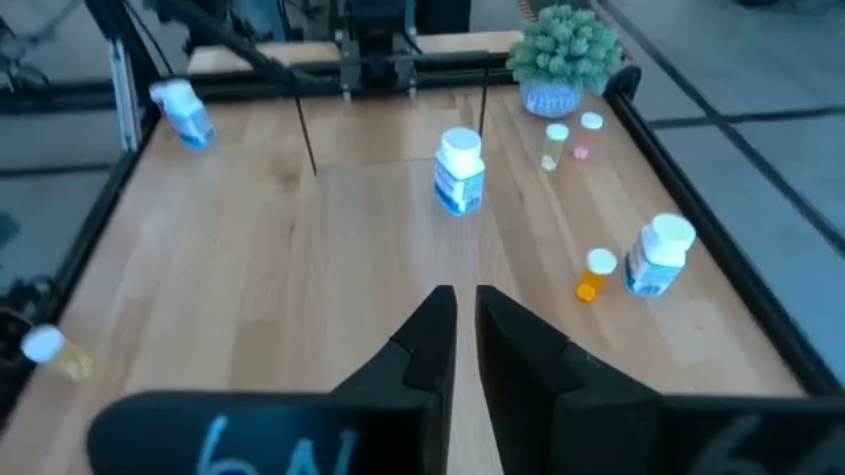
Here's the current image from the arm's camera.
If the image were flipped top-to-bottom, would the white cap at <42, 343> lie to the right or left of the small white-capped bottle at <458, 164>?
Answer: left
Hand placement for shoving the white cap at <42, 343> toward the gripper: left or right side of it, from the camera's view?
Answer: left
